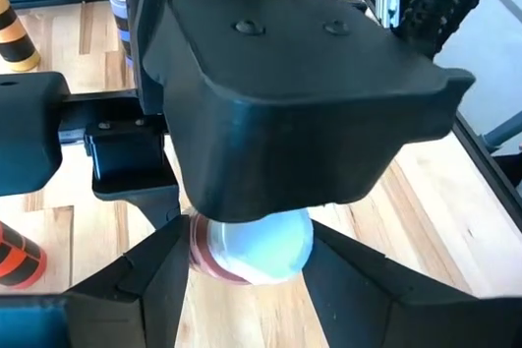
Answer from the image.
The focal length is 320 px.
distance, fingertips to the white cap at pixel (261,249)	2.5 centimeters.
